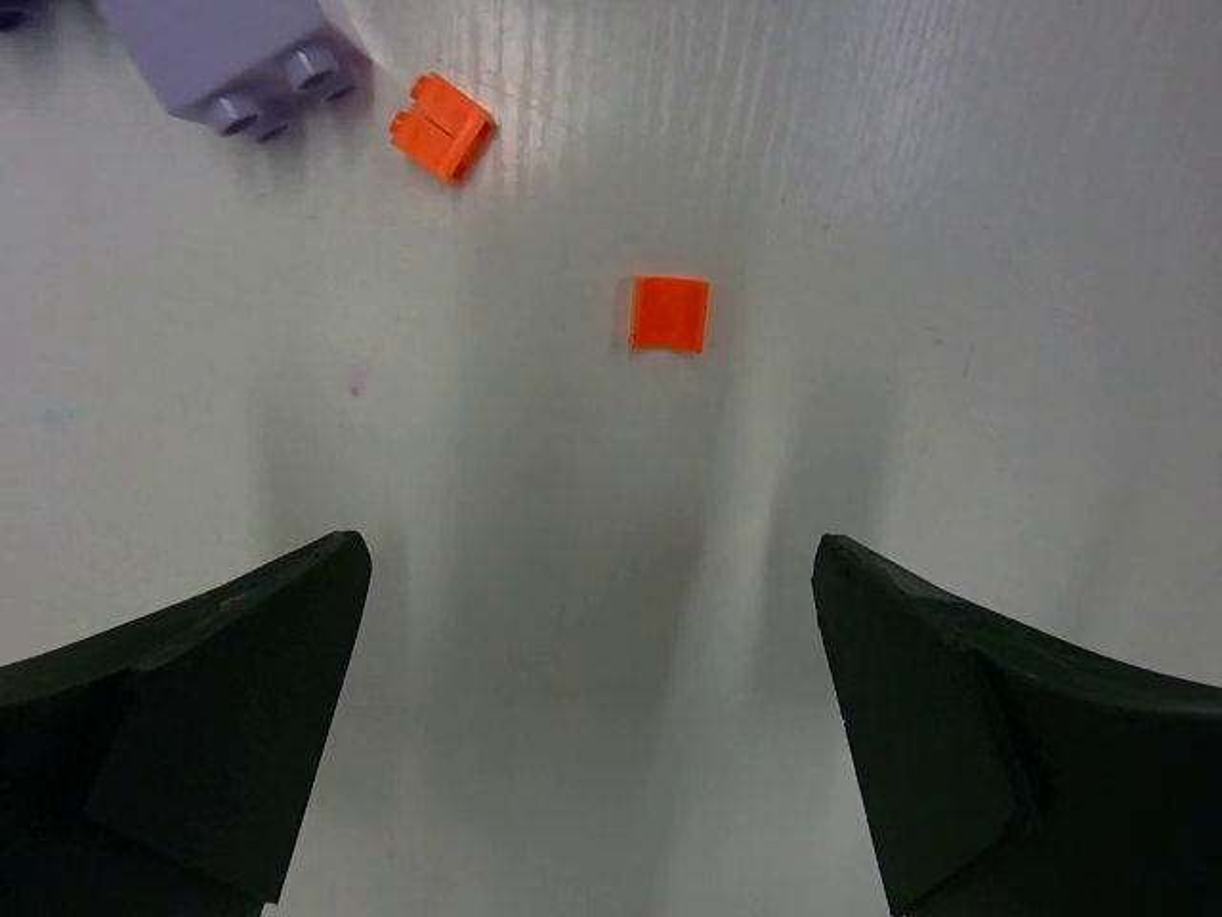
Q: Please tell me the depth of the small orange lego at <667, 314> as seen from the camera. No need to be exact.
A: 7 inches
Q: Compute the depth of the lavender brick at <239, 46> in camera coordinates. No need to be exact.
A: 5 inches
Q: Can you tell whether the small orange lego at <667, 314> is broader than 2 inches?
A: Nope
